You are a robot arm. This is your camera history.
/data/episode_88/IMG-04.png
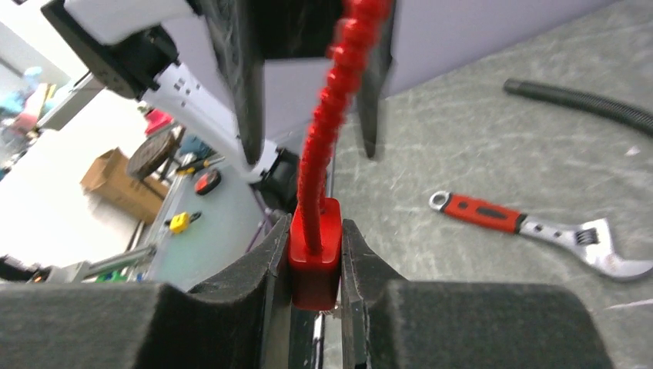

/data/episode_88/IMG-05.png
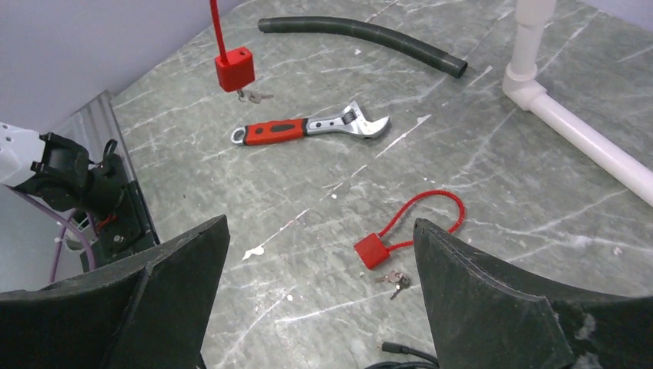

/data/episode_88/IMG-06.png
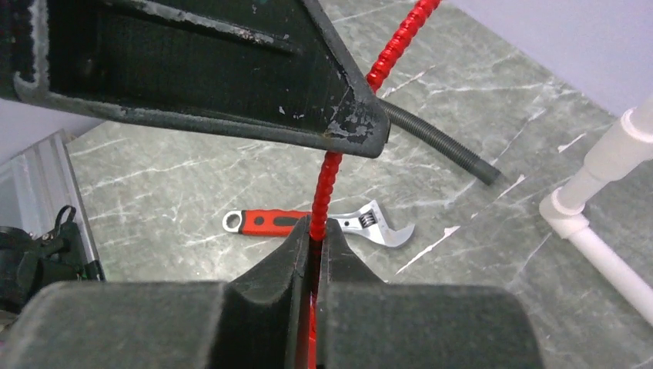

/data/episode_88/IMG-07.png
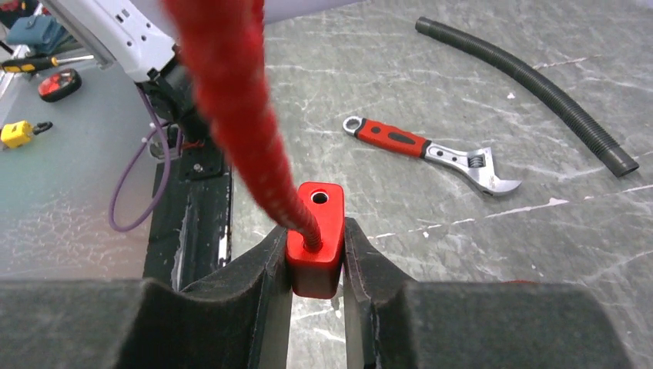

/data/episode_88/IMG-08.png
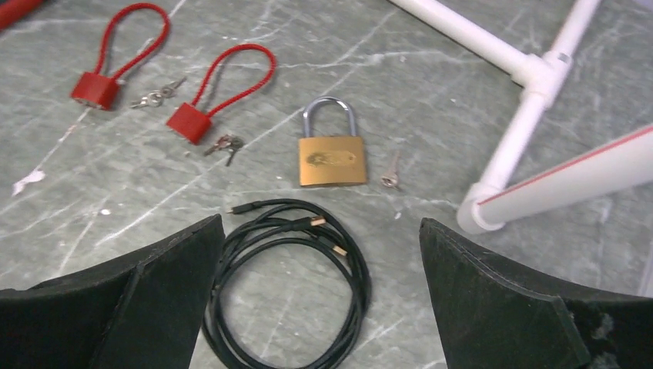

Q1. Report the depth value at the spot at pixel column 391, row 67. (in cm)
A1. 39.1

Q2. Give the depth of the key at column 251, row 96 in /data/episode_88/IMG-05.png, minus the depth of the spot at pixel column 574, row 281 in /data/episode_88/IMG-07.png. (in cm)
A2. 22.2

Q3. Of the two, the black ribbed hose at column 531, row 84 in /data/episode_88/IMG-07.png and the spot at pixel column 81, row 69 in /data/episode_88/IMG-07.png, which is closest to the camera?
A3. black ribbed hose at column 531, row 84 in /data/episode_88/IMG-07.png

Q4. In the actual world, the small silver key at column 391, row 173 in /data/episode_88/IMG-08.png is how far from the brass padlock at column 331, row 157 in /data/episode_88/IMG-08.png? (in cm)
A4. 6.8

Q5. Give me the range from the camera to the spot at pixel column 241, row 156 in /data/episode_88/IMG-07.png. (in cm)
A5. 5.0

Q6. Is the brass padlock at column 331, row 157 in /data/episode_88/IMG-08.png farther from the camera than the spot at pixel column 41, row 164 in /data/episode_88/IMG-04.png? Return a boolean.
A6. False

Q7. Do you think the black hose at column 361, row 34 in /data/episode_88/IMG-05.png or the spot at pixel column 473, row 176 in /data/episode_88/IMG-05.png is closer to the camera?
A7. spot at pixel column 473, row 176 in /data/episode_88/IMG-05.png

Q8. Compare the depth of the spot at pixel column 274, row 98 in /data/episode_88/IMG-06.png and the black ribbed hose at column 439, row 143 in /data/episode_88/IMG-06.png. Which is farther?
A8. black ribbed hose at column 439, row 143 in /data/episode_88/IMG-06.png

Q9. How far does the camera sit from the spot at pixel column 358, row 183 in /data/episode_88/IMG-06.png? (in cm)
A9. 46.8

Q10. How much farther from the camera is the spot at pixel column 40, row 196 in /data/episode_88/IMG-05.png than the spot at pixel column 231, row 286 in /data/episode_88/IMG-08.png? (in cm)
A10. 12.9

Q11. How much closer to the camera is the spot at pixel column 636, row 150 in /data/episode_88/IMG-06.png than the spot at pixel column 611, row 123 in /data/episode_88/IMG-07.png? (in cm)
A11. 19.2

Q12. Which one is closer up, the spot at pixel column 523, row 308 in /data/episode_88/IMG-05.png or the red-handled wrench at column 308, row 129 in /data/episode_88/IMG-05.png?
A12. spot at pixel column 523, row 308 in /data/episode_88/IMG-05.png

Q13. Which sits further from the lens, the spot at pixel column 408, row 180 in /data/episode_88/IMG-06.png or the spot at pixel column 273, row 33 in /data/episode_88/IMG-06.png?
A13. spot at pixel column 408, row 180 in /data/episode_88/IMG-06.png

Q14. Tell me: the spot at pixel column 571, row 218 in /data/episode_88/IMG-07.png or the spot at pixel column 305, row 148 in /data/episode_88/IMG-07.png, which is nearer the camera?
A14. spot at pixel column 571, row 218 in /data/episode_88/IMG-07.png

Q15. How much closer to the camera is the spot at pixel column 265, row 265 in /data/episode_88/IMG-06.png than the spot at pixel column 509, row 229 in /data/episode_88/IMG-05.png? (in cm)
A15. 28.5

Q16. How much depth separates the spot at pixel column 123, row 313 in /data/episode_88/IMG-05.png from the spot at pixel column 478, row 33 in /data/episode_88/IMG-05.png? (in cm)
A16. 42.5

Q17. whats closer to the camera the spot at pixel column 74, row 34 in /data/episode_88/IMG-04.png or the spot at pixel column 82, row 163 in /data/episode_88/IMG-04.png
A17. spot at pixel column 74, row 34 in /data/episode_88/IMG-04.png

